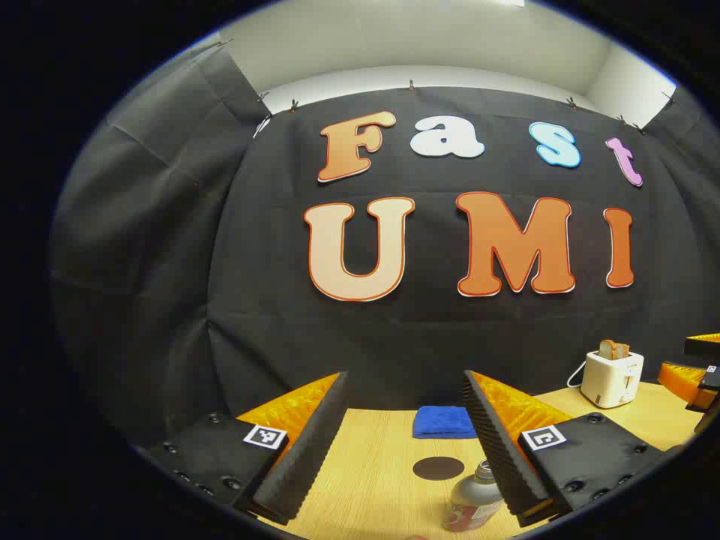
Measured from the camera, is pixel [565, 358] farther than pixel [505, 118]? No.
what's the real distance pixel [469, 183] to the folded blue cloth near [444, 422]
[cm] 62.9 centimeters.
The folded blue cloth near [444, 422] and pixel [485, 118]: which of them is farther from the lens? Pixel [485, 118].
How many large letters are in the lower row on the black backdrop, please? Three letters
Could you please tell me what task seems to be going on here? Possibly reaching for a bottle
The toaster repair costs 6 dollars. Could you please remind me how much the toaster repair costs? The toaster repair costs 6 dollars.
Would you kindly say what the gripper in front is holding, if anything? Nothing, it seems
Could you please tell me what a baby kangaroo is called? A baby kangaroo is called a joey.
